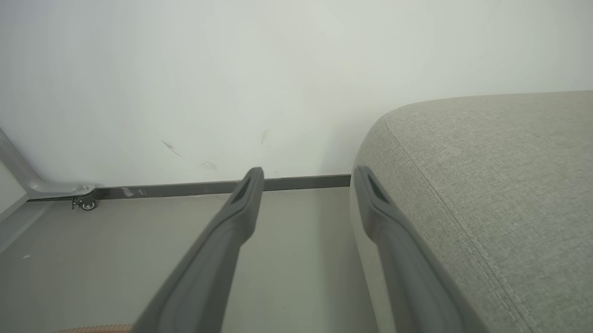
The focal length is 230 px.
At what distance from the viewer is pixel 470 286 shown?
16.9 cm

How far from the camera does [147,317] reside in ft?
0.178

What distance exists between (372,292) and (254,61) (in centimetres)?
50.8

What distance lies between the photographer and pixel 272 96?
1.824 feet

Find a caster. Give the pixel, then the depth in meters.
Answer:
(81,202), 0.702 meters

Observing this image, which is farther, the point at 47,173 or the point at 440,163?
the point at 47,173

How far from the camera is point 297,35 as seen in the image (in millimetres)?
473

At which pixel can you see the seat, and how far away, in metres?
(501, 184), 0.193 metres

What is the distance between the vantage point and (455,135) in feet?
0.839

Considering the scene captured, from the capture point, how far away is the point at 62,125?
60.7 cm

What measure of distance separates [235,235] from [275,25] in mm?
511

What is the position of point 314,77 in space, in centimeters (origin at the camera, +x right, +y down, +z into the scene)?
(3.8, -24.1, 52.5)

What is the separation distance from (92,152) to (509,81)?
1107mm

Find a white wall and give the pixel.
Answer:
(278, 69)

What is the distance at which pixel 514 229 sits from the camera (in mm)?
166

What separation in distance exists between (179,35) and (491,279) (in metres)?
0.628

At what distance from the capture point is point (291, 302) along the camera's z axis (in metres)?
0.484

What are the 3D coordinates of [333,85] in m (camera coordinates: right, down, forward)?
(0.083, -0.229, 0.534)

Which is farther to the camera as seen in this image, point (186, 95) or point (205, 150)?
point (205, 150)
